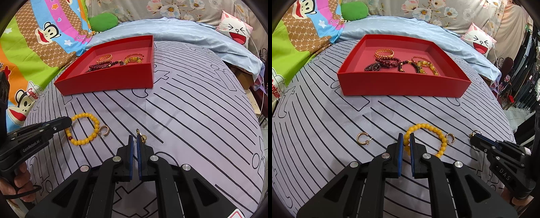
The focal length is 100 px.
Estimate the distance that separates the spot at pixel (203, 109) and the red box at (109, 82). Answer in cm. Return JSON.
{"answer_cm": 16.6}
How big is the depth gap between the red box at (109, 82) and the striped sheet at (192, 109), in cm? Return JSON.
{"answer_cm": 4.1}
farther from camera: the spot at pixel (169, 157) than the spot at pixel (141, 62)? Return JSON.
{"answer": false}
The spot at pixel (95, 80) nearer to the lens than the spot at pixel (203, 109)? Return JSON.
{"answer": false}
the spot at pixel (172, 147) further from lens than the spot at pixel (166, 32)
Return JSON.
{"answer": false}
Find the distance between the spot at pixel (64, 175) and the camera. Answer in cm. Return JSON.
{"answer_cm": 11.0}
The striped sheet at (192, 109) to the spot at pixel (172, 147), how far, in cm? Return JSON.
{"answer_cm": 6.7}
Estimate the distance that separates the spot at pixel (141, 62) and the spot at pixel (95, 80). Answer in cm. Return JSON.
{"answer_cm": 13.3}
